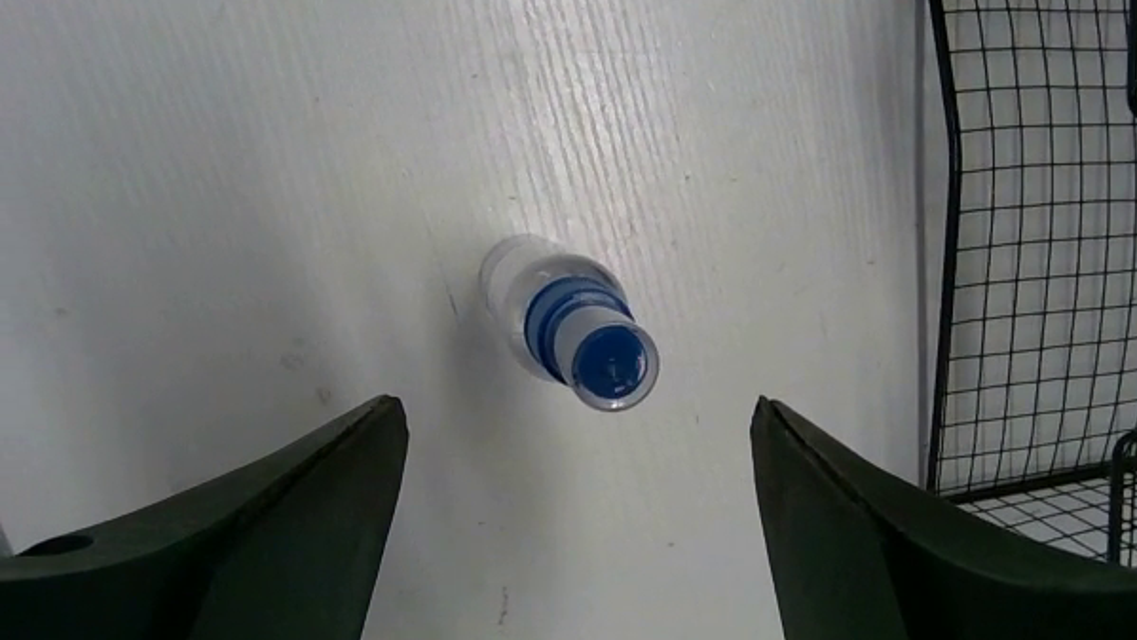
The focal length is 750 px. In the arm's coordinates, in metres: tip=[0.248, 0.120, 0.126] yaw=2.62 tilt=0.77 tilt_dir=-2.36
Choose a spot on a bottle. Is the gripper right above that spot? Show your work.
Bottle: pixel (559, 308)
Spot straight below the gripper: (551, 386)
Offset right in the image ≈ -0.001 m
Offset up in the image ≈ 0.020 m
Image right, in the arm's axes = (cos(yaw), sin(yaw)) = (cos(2.62), sin(2.62)) = (-0.867, 0.498)
Image up, in the arm's axes = (-sin(yaw), cos(yaw)) = (-0.498, -0.867)
Move = offset right × image right + offset up × image up = -0.001 × (-0.867, 0.498) + 0.020 × (-0.498, -0.867) = (-0.009, -0.018) m
Target = tip + move = (0.248, 0.120) + (-0.009, -0.018) = (0.239, 0.102) m
Length of the move = √((-0.009)² + (-0.018)²) = 0.02012 m
Lined up (within 0.02 m)? 0.02012 ≥ 0.02, so no
